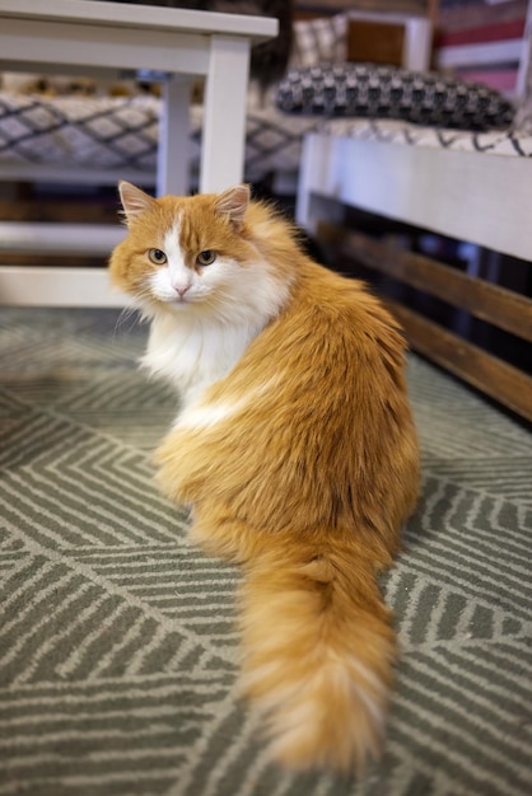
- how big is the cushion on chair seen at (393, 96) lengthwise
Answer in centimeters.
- 43 centimetres
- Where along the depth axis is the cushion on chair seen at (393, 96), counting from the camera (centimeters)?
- 206 centimetres
